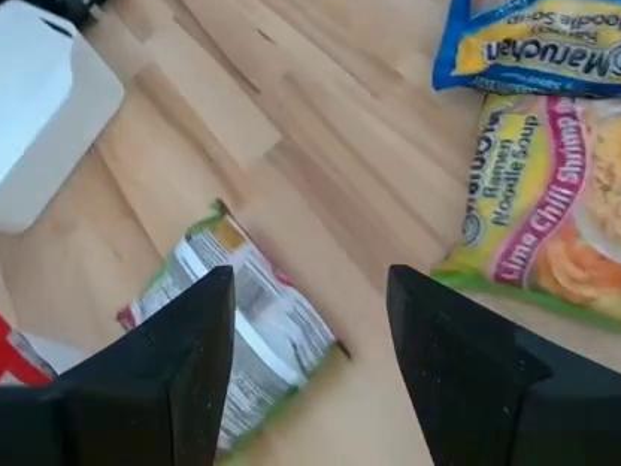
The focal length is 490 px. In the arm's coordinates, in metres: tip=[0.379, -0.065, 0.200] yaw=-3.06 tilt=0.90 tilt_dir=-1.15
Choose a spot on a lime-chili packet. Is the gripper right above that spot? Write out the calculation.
Lime-chili packet: at (581, 212)
Going straight down, the gripper lands at: (428, 383)
Gap right in the image ≈ 0.094 m
Gap up in the image ≈ 0.077 m
Image right, in the arm's axes = (cos(yaw), sin(yaw)) = (cos(-3.06), sin(-3.06)) = (-0.997, -0.082)
Image up, in the arm's axes = (-sin(yaw), cos(yaw)) = (0.082, -0.997)
Move = gap right · image right + gap up · image up = 0.094 · (-0.997, -0.082) + 0.077 · (0.082, -0.997) = (-0.087, -0.084) m
New position = tip + move = (0.379, -0.065) + (-0.087, -0.084) = (0.292, -0.149) m
Length of the move = √((-0.087)² + (-0.084)²) = 0.121 m
Lined up (within 0.02 m)? 0.121 ≥ 0.02, so no
